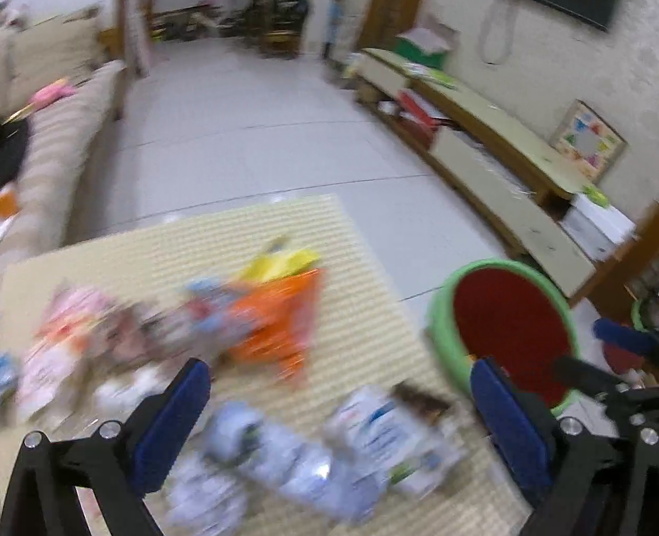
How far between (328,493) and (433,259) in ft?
3.322

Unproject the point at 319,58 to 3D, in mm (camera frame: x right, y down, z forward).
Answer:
(-118, -2126, 2777)

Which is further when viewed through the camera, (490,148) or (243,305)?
(490,148)

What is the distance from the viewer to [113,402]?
201 mm

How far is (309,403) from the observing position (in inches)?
11.44

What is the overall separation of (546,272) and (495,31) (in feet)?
4.406

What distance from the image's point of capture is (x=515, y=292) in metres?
0.445

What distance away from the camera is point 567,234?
0.957m

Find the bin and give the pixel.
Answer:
(506, 328)

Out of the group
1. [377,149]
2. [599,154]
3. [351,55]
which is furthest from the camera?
[351,55]

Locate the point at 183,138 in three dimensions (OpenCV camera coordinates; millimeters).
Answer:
(-740, -646, 1404)

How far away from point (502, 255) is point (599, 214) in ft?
1.531

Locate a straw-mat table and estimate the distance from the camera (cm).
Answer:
(371, 307), 37.8 cm

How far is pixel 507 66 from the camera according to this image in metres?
1.271

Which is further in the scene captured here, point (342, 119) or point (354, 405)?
point (342, 119)

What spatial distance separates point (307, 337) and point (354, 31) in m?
2.974

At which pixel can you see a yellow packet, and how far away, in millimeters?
(282, 260), 355 millimeters

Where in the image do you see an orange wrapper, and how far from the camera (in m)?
(282, 323), 0.269 m

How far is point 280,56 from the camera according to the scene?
266.2 centimetres

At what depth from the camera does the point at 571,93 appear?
1012 millimetres

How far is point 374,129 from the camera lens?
5.778ft
